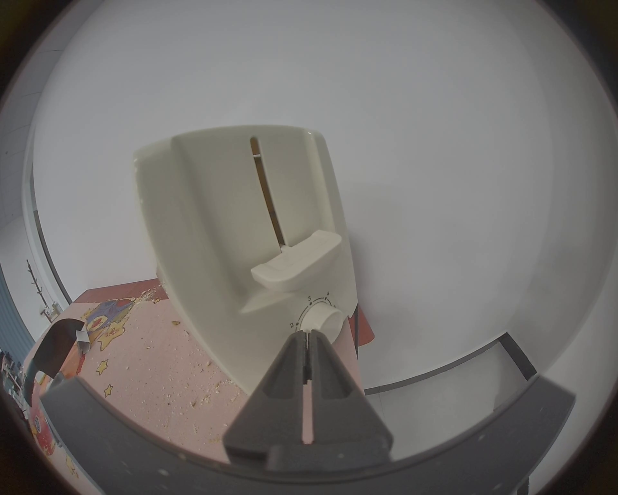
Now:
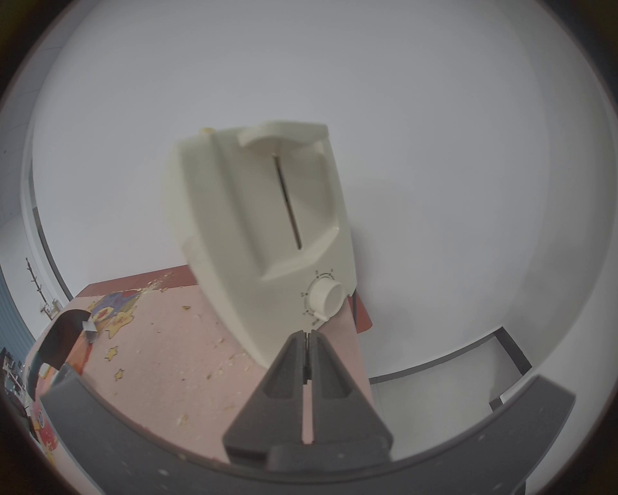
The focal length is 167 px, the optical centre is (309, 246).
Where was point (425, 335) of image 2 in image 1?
[429, 345]
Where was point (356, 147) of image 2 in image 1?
[357, 149]
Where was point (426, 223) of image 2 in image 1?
[431, 231]
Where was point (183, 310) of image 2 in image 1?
[173, 326]
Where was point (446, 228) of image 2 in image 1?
[453, 235]
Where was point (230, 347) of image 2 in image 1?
[218, 372]
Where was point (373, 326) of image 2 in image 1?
[375, 338]
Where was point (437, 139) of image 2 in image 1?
[443, 140]
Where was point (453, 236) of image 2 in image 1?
[459, 243]
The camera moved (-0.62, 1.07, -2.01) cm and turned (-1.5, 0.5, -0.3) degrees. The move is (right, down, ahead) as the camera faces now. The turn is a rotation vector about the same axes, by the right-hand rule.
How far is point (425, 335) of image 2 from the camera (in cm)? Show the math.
Same point in image 1: (429, 345)
Lens distortion: too large to triangulate
Depth ≈ 46.2 cm
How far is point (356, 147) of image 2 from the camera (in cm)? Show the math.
Same point in image 1: (357, 149)
Lens distortion: too large to triangulate
Depth ≈ 24.6 cm
